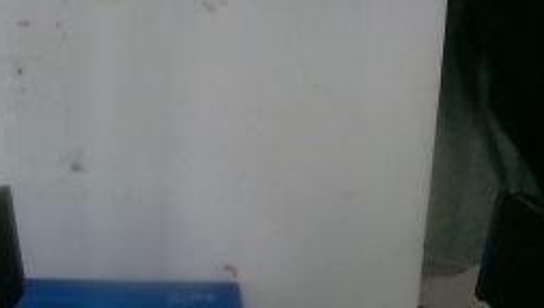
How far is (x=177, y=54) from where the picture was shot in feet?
1.05

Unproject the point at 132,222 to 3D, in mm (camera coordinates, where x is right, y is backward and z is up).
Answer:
(-102, -329, -50)

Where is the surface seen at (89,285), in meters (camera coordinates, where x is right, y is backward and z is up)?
(-0.134, -0.322, -0.096)

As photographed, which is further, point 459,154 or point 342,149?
point 459,154

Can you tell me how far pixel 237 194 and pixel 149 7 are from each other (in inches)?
5.63

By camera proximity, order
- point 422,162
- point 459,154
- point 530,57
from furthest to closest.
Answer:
1. point 459,154
2. point 530,57
3. point 422,162

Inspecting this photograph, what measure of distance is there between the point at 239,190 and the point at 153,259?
82mm

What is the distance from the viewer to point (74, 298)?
29.8 centimetres

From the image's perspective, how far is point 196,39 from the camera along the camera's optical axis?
1.054ft

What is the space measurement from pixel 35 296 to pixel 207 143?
16.0cm

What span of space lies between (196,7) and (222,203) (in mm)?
137

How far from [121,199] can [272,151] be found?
114mm

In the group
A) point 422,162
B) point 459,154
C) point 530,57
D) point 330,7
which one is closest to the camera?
point 330,7

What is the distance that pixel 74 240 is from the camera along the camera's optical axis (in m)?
0.32

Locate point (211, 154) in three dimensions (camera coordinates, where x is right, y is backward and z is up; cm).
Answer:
(-4.4, -33.2, 0.0)

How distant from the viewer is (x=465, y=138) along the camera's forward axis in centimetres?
45.8

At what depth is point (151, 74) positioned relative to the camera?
319 millimetres

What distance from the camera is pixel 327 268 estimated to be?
35.8 centimetres

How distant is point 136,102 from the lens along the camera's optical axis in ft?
1.05

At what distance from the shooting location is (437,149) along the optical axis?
1.497ft

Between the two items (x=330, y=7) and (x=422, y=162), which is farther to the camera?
(x=422, y=162)

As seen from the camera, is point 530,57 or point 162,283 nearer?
point 162,283

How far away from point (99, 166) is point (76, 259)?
0.07m
